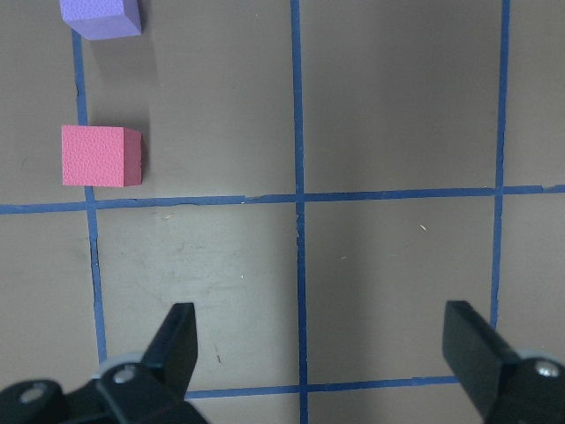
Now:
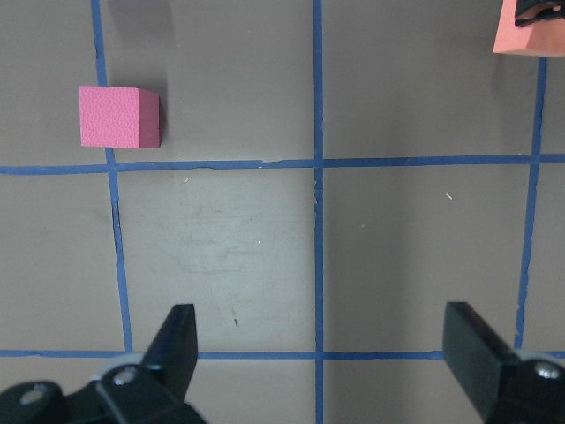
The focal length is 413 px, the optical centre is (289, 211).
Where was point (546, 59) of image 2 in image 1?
[505, 101]
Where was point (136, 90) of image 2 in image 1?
[121, 129]
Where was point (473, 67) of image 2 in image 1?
[440, 108]
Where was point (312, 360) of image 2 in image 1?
[296, 394]
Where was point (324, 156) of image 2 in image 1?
[305, 191]
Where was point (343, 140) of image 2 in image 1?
[323, 176]
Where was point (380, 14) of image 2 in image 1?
[355, 59]
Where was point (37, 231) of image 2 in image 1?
[9, 272]
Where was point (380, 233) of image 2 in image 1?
[360, 264]
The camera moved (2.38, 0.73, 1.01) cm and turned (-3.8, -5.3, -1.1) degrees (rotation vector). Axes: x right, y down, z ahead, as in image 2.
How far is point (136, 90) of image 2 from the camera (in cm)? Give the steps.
Same point in image 1: (121, 129)
Lens distortion: small
Without the rotation = (121, 129) rotated by (3.8, 5.3, 1.1) degrees = (164, 100)
Parallax in x = 164 − 136 = 28 px
Pixels from centre = 164 − 289 = -125 px
Depth = (focal length × move right − pixels from centre × move ahead) ÷ parallax = (413 × 2.38 − (-125) × 1.01) ÷ 28 = (982.94 − (-126.25)) ÷ 28 = 1109.19 ÷ 28 = 39.6 cm
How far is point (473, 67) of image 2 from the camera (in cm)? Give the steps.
Same point in image 1: (440, 108)
Lens distortion: small
Without the rotation = (440, 108) rotated by (3.8, 5.3, 1.1) degrees = (491, 77)
Parallax in x = 491 − 473 = 18 px
Pixels from centre = 491 − 289 = 202 px
Depth = (focal length × move right − pixels from centre × move ahead) ÷ parallax = (413 × 2.38 − 202 × 1.01) ÷ 18 = (982.94 − 204.02) ÷ 18 = 778.92 ÷ 18 = 43.3 cm
